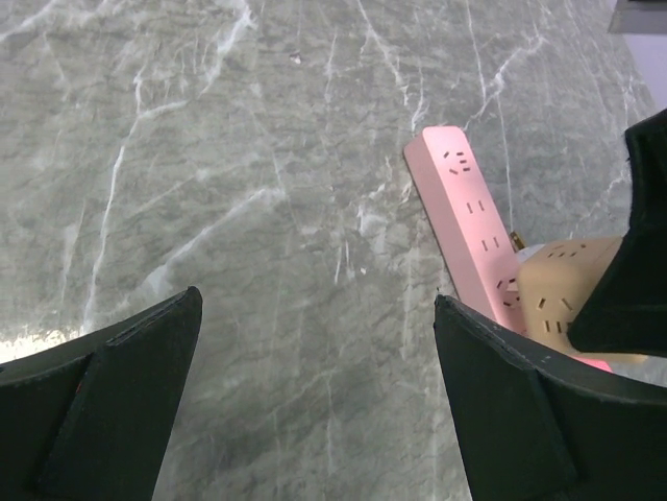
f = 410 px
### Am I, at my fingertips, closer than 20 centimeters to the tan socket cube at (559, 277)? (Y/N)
Y

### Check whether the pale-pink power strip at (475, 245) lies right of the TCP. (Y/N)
Y

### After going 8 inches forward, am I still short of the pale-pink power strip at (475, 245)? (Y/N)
N

